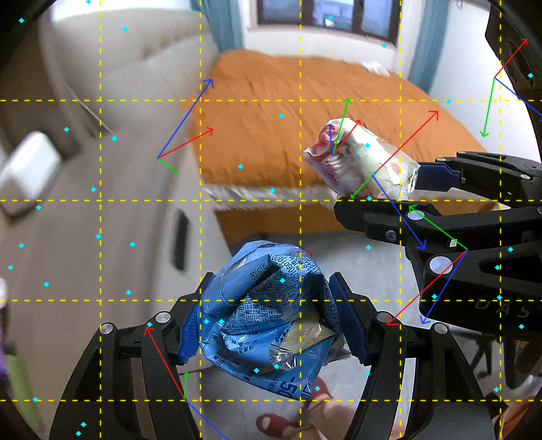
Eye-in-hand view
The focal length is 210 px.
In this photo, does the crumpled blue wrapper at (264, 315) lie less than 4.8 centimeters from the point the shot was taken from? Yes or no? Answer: no
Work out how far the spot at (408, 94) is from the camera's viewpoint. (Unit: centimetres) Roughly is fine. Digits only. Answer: 109
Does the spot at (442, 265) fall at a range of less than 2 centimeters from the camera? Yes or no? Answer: no
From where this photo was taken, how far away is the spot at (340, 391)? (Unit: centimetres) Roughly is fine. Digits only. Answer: 64
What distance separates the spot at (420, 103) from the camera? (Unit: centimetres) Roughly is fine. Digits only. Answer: 102
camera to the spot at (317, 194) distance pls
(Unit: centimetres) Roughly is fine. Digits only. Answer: 67
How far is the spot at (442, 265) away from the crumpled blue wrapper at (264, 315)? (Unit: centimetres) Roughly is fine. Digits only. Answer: 7
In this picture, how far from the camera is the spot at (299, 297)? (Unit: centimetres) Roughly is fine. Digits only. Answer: 8
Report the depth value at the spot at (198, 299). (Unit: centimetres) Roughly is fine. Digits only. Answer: 9
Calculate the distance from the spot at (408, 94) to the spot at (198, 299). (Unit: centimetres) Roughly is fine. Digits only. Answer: 179
